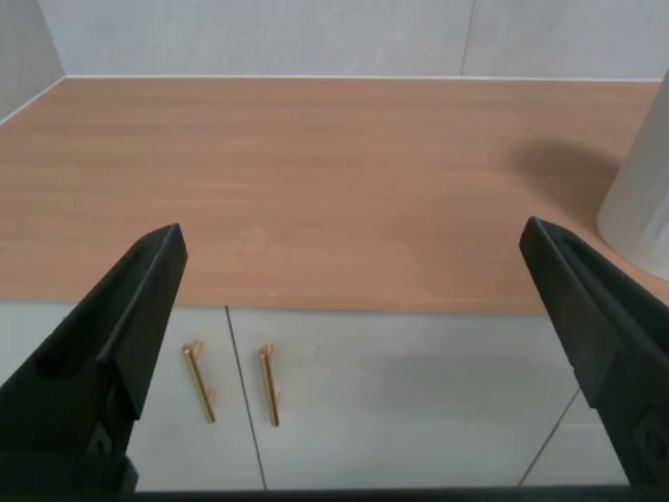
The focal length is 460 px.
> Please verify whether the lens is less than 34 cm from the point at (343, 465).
No.
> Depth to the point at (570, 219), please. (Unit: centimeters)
54.4 cm or so.
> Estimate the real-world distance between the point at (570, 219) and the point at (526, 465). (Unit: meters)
That's roughly 0.416 m.
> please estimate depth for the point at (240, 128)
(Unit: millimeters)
The camera is 737 mm from the point at (240, 128).
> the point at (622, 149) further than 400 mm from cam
Yes.
